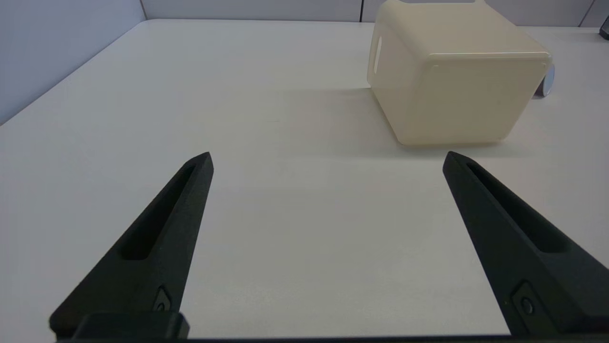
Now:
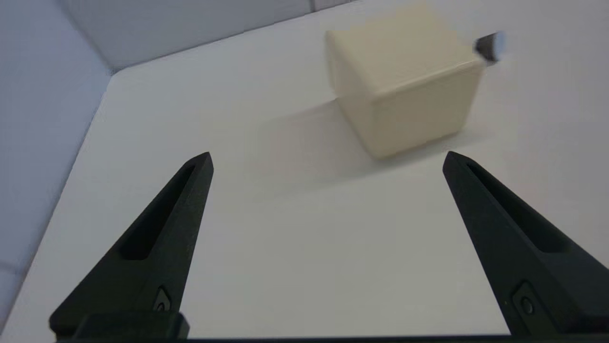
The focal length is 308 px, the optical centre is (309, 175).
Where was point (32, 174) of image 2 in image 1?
[19, 63]
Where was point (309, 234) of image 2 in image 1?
[307, 196]
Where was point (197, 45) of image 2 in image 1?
[238, 19]
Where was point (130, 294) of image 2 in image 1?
on the gripper
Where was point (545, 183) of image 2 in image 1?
[593, 211]
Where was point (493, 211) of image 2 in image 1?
on the gripper
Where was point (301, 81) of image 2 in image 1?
[334, 67]
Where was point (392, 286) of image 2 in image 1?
[397, 272]
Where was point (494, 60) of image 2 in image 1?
[542, 95]
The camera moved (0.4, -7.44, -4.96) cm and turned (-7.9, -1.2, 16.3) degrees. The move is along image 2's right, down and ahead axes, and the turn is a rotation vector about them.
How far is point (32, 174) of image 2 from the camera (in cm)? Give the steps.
Match in image 1: (19, 63)
Lens distortion: small
With the camera's turn undone = (19, 63) rotated by (7.9, 1.2, -16.3) degrees = (-7, 105)
Shift in y = 105 - 174 = -69 px
Pixels from centre = 105 - 175 = -70 px
Depth = (focal length * move down - pixels from centre * move ahead) / shift = (308 * (-7.44) - (-70) * (-4.96)) / (-69) = (-2291.52 - 347.2) / (-69) = -2638.72 / (-69) = 38.2 cm
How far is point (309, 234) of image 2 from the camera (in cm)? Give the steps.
Match in image 1: (307, 196)
Lens distortion: small
With the camera's turn undone = (307, 196) rotated by (7.9, 1.2, -16.3) degrees = (313, 153)
Shift in y = 153 - 234 = -81 px
Pixels from centre = 153 - 175 = -22 px
Depth = (focal length * move down - pixels from centre * move ahead) / shift = (308 * (-7.44) - (-22) * (-4.96)) / (-81) = (-2291.52 - 109.12) / (-81) = -2400.64 / (-81) = 29.6 cm
